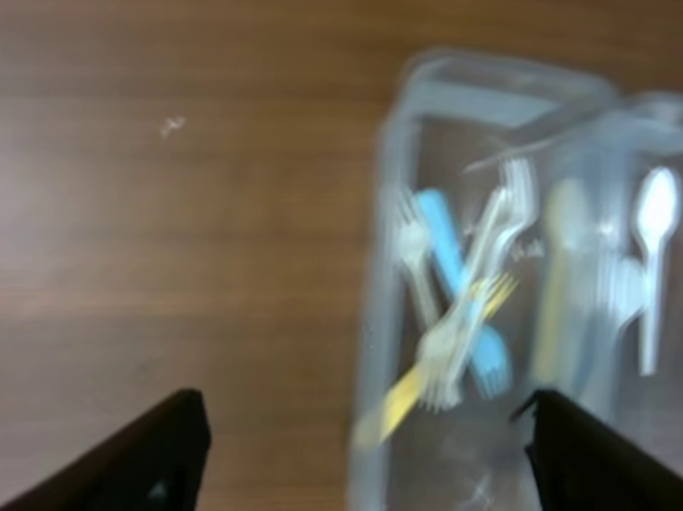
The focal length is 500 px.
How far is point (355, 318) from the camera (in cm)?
35.3
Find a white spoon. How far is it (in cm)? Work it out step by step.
Location: (657, 209)
Edges: (640, 359), (664, 167)
Apparent span = √((664 − 640)² + (359 − 167)²) = 193 px
Physical span ≈ 15.8 cm
Distance = focal length × physical span ÷ apparent span = 500 × 15.8 ÷ 193 = 40.9 cm
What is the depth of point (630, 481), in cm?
6.1
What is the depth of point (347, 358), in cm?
35.1
